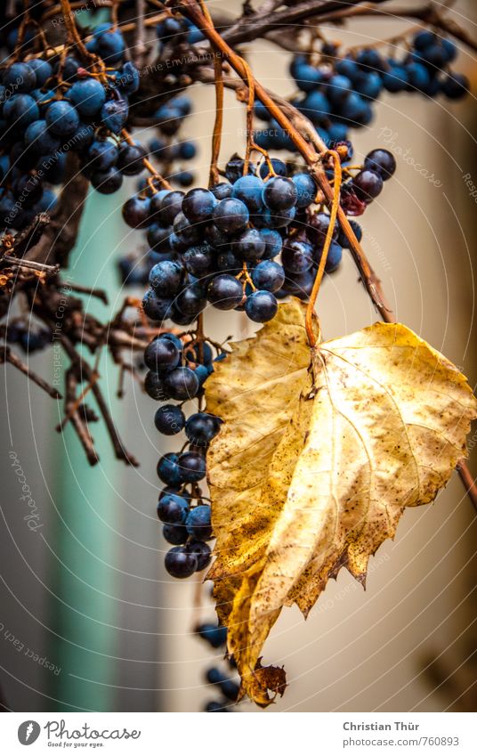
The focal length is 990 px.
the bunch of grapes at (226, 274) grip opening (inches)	2.3
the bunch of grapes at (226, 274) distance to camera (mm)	309
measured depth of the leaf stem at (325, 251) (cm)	31.1
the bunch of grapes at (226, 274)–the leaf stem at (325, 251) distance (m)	0.032
